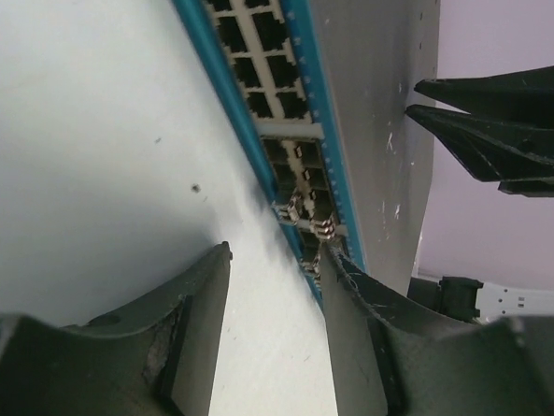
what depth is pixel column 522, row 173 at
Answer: 0.228 meters.
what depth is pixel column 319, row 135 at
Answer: 0.141 meters.
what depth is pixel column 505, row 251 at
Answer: 0.884 meters.
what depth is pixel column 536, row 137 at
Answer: 0.213 meters.
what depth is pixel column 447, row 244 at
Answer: 0.952 meters.
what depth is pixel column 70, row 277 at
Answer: 0.094 meters.
